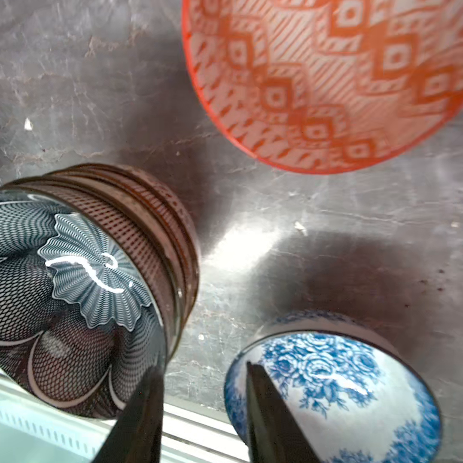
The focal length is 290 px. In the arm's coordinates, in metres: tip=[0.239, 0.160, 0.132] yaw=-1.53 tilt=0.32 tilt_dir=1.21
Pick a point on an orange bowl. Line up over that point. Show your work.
Orange bowl: pixel (338, 59)
Going straight down, the gripper lands at: (253, 234)
Gap right in the picture ≈ 0.039 m
Gap up in the picture ≈ 0.102 m
Picture right, in the arm's axes = (cos(yaw), sin(yaw)) = (cos(-1.53), sin(-1.53)) = (0.041, -0.999)
Picture up, in the arm's axes = (-sin(yaw), cos(yaw)) = (0.999, 0.041)
Move = gap right × picture right + gap up × picture up = 0.039 × (0.041, -0.999) + 0.102 × (0.999, 0.041) = (0.103, -0.035) m
New position = tip + move = (0.239, 0.160) + (0.103, -0.035) = (0.342, 0.125) m
Length of the move = √(0.103² + (-0.035)²) = 0.109 m
Lined up to begin with (within 0.02 m)? 0.109 ≥ 0.02, so no
